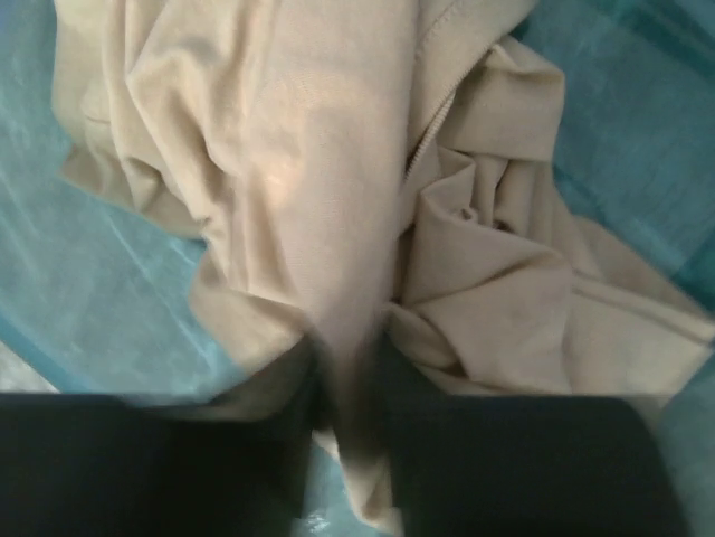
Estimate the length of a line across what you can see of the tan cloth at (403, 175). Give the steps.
Physical span ≈ 15.5 cm
Edge pixels: (192, 294), (564, 86)
Span in the image = √((564 − 192)² + (294 − 86)²) = 426 px
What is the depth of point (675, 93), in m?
0.158
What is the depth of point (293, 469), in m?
0.062
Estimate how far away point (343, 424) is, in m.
0.117
